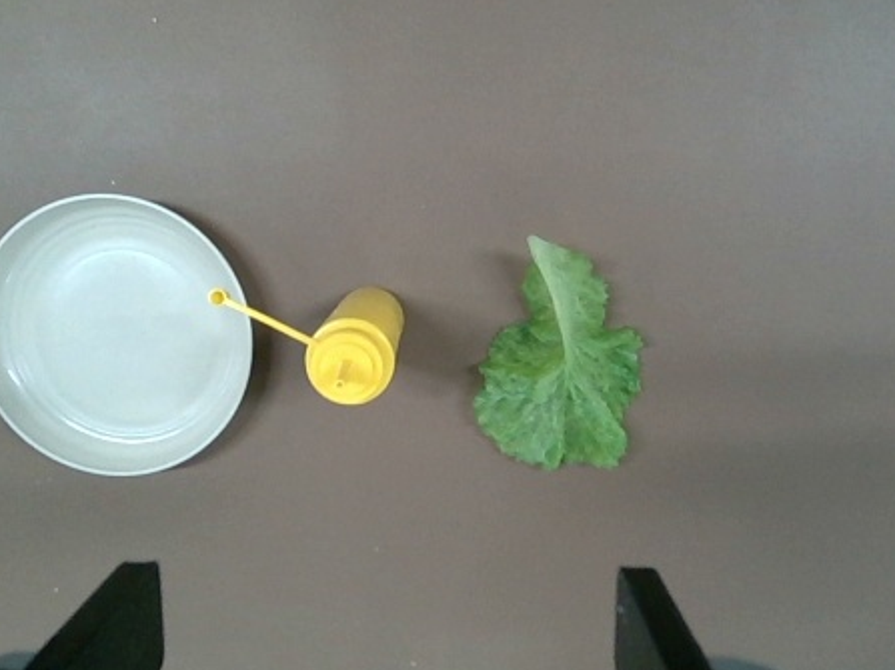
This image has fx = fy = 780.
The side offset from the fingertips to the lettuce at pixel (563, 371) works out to 9.4 centimetres to the right.
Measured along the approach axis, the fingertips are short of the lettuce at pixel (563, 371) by 36.4 centimetres.
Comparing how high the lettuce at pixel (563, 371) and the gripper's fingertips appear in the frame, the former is higher.
